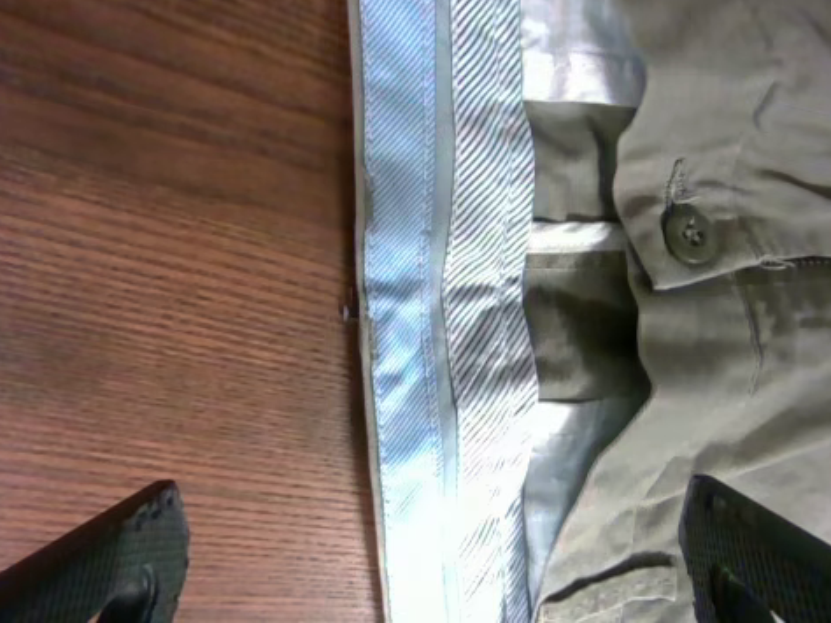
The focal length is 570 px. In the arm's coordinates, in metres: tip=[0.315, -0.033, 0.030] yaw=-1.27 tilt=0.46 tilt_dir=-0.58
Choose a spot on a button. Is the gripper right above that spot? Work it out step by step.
Button: at (688, 229)
Spot straight below the gripper: (372, 424)
Offset right in the picture ≈ 0.091 m
Offset up in the picture ≈ 0.044 m
Picture right, in the arm's axes = (cos(yaw), sin(yaw)) = (cos(-1.27), sin(-1.27)) = (0.296, -0.955)
Picture up, in the arm's axes = (-sin(yaw), cos(yaw)) = (0.955, 0.296)
Move = offset right * picture right + offset up * picture up = 0.091 * (0.296, -0.955) + 0.044 * (0.955, 0.296) = (0.069, -0.074) m
New position = tip + move = (0.315, -0.033) + (0.069, -0.074) = (0.384, -0.107) m
Distance to move = sqrt(0.069^2 + (-0.074)^2) = 0.101 m
Lined up (within 0.02 m)? 0.101 >= 0.02, so no
